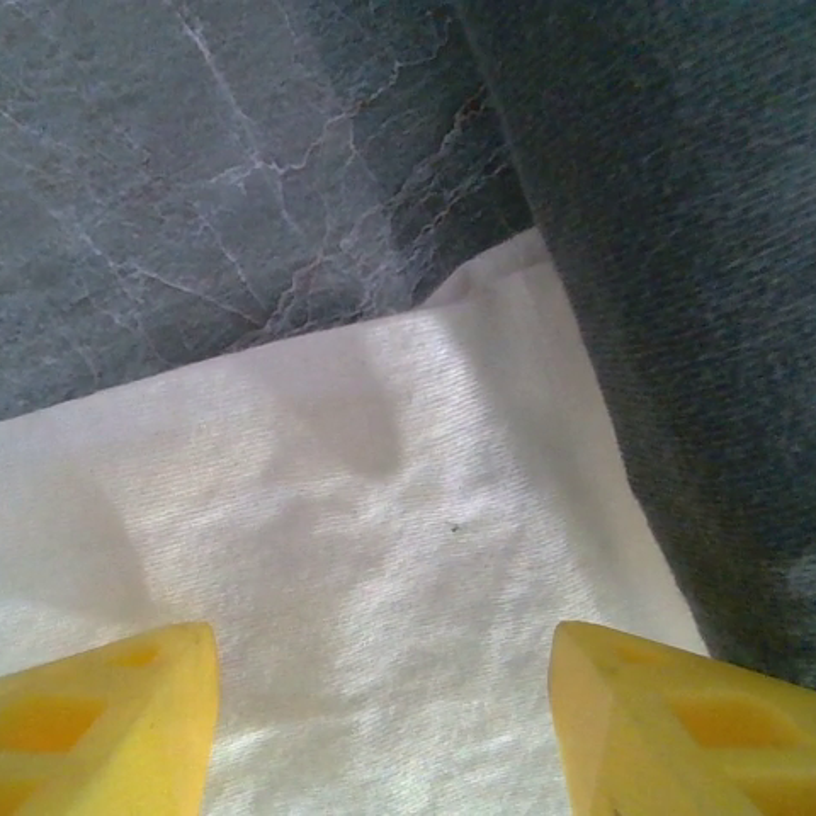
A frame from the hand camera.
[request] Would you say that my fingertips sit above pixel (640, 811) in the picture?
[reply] Yes.
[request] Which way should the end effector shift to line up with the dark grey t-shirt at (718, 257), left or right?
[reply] My answer: right.
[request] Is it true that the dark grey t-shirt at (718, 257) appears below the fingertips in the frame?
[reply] No.
